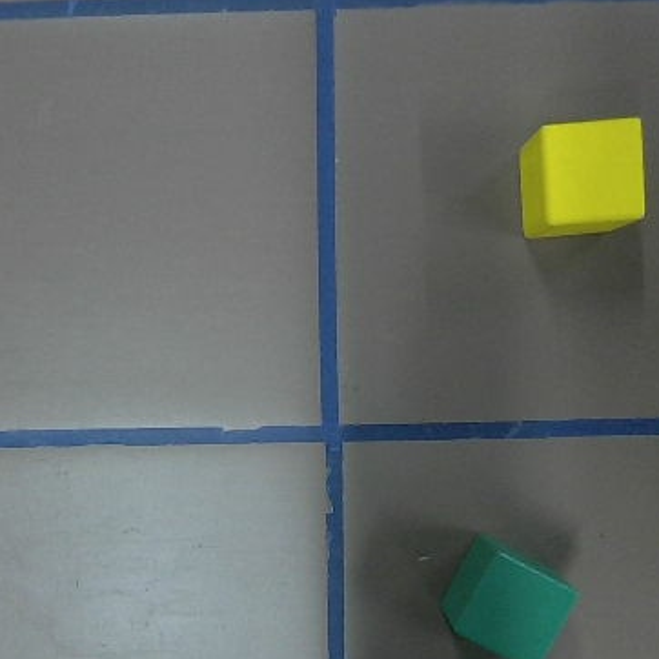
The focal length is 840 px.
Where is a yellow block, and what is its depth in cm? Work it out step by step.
Position in the image: (583, 177)
Endpoints: (518, 183), (645, 173)
Apparent span = √((645 − 518)² + (183 − 173)²) = 127 px
Physical span ≈ 6.3 cm
Distance = focal length × physical span ÷ apparent span = 840 × 6.3 ÷ 127 = 41.7 cm
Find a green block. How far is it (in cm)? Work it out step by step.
Position in the image: (506, 603)
Endpoints: (452, 576), (560, 633)
Apparent span = √((560 − 452)² + (633 − 576)²) = 122 px
Physical span ≈ 6.3 cm
Distance = focal length × physical span ÷ apparent span = 840 × 6.3 ÷ 122 = 43.4 cm
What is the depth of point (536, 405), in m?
0.474
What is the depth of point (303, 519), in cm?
48.3
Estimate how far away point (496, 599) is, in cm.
43.4
